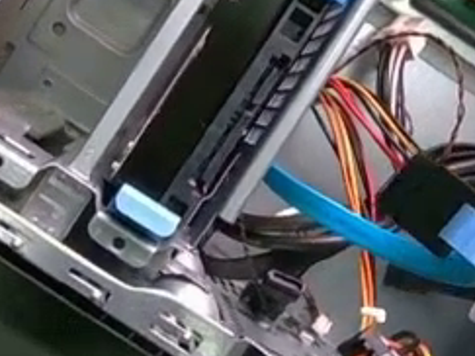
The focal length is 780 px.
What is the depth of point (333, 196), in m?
0.346
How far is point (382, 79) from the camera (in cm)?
32.2
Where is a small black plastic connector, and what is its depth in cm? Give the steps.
Location: (425, 192)
Edges: (409, 232), (453, 177)
Size in pixels = √((453 - 409)² + (232 - 177)²) = 70 px
Actual size ≈ 1.3 cm
Depth = focal length · actual size / size in pixels = 780 · 1.3 / 70 = 14.5 cm
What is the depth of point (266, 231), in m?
0.280
